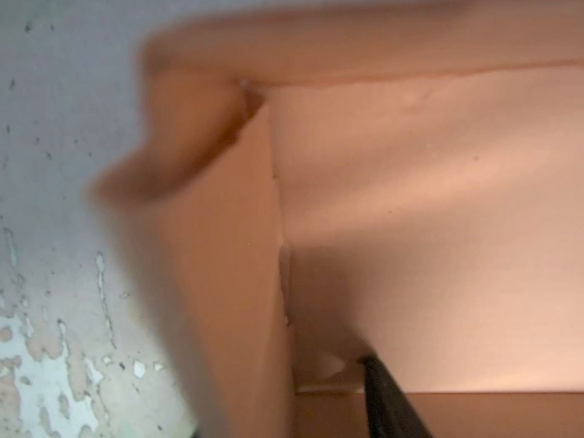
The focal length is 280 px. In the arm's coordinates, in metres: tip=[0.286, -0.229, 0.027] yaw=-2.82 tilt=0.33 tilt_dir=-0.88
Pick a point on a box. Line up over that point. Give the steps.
Box: at (428, 183)
Going straight down, the gripper lands at: (313, 339)
Gap right in the picture ≈ 0.037 m
Gap up in the picture ≈ 0.057 m
Picture right, in the arm's axes = (cos(yaw), sin(yaw)) = (cos(-2.82), sin(-2.82)) = (-0.949, -0.316)
Picture up, in the arm's axes = (-sin(yaw), cos(yaw)) = (0.316, -0.949)
Move = gap right · picture right + gap up · picture up = 0.037 · (-0.949, -0.316) + 0.057 · (0.316, -0.949) = (-0.017, -0.066) m
Target = tip + move = (0.286, -0.229) + (-0.017, -0.066) = (0.269, -0.295) m
Distance to move = √((-0.017)² + (-0.066)²) = 0.068 m
Lined up already (within 0.02 m)? 0.068 ≥ 0.02, so no
